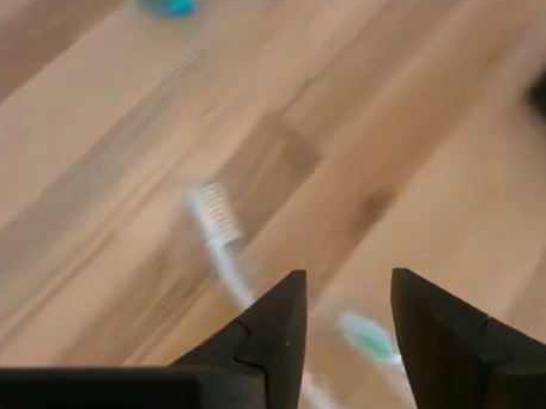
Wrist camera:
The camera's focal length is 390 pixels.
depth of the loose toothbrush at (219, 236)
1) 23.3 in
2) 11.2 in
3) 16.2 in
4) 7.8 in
4) 7.8 in
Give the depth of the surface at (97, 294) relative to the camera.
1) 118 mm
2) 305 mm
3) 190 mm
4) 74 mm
3) 190 mm
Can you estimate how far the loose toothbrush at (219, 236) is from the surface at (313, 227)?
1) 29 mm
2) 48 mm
2) 48 mm
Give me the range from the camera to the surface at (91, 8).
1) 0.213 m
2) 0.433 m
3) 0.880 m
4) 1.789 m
1) 0.213 m
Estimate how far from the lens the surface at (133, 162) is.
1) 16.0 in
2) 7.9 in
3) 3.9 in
2) 7.9 in
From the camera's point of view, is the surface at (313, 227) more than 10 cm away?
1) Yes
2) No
1) Yes
